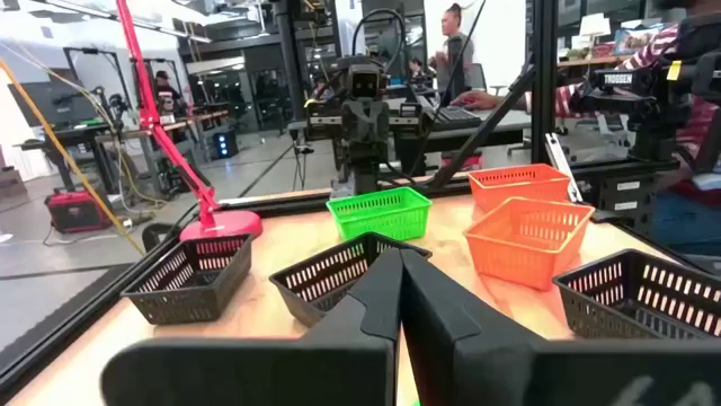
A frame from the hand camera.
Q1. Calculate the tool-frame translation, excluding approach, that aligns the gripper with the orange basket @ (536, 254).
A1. right 18.1 cm and down 13.1 cm

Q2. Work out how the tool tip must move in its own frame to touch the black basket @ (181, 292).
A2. left 21.8 cm, down 17.8 cm and forward 25.9 cm

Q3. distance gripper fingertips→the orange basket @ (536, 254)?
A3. 34.6 cm

